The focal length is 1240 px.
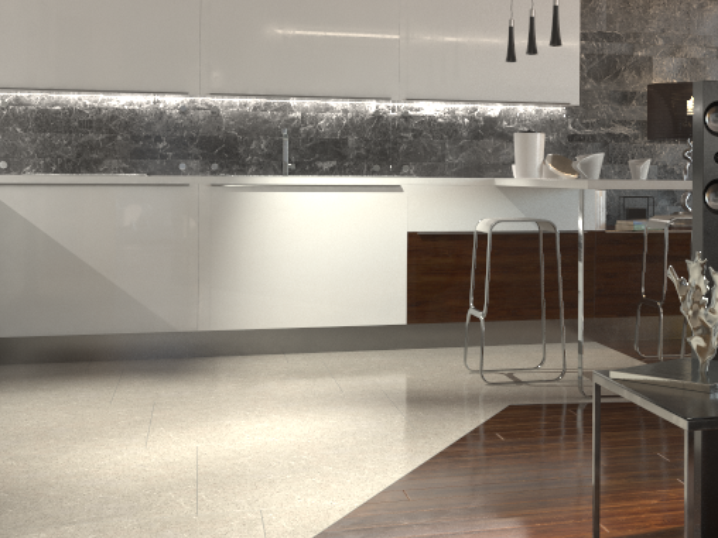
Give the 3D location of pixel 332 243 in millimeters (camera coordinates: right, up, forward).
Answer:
(-140, 147, 7270)

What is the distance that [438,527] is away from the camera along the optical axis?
12.1 ft

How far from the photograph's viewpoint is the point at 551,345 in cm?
744

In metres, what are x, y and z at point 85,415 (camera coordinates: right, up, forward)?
(-1.10, -0.60, 5.63)

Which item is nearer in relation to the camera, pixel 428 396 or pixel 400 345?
pixel 428 396

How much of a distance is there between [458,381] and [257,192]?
5.70 feet

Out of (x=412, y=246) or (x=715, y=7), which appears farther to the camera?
(x=715, y=7)

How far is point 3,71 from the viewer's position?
735 cm

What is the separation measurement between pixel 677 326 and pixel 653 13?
2.16 metres

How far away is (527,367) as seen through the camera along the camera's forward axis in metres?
6.60

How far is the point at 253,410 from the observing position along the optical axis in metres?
5.63

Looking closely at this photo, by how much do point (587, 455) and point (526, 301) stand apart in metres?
2.95

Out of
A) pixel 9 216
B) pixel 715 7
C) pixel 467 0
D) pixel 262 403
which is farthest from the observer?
pixel 715 7

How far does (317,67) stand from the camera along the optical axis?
7.53m

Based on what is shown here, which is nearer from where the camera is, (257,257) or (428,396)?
(428,396)

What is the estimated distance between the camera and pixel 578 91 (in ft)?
25.4

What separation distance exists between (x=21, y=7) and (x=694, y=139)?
5095 mm

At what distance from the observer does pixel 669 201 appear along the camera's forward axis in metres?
8.22

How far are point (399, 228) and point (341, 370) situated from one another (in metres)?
1.04

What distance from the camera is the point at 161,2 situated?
7409 mm

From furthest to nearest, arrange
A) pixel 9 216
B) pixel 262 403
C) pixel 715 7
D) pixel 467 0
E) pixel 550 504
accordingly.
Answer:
pixel 715 7 > pixel 467 0 > pixel 9 216 > pixel 262 403 > pixel 550 504

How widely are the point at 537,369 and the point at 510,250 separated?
1089 mm

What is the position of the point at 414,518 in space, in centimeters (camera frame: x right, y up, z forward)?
(17, -74, 380)
